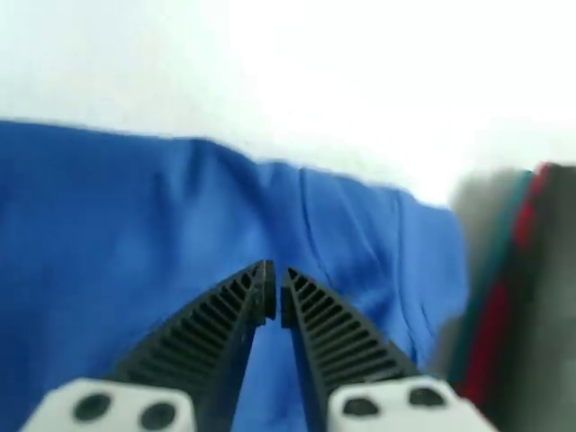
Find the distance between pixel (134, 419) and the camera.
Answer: 67 millimeters
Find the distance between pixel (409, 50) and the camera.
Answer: 171 millimeters
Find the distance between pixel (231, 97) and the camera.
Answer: 168 millimeters
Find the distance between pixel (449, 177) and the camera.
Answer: 175 millimeters
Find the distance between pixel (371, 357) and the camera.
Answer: 90 millimeters
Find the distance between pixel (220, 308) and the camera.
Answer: 110 millimeters
